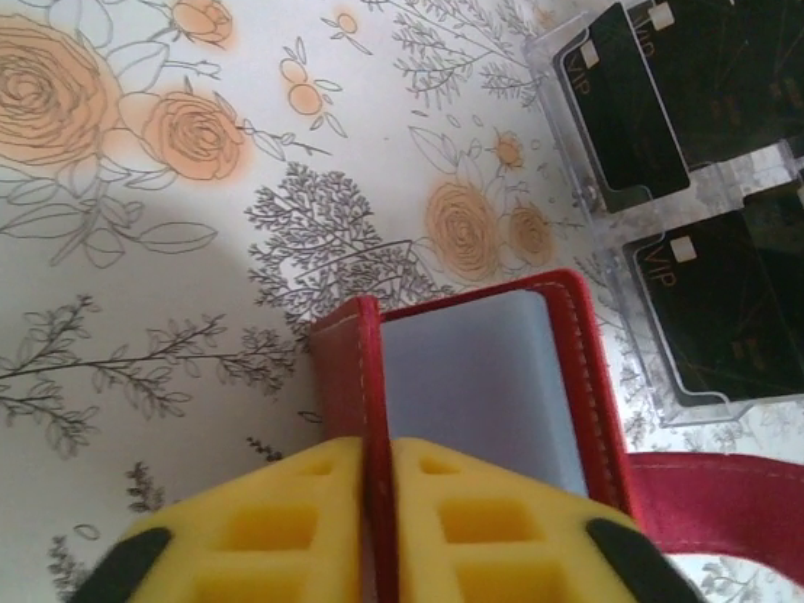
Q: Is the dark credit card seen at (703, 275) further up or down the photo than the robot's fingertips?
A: up
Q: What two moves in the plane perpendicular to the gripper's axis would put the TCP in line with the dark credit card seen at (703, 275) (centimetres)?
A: 15.3 centimeters right / 5.0 centimeters down
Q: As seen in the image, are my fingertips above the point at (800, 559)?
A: yes
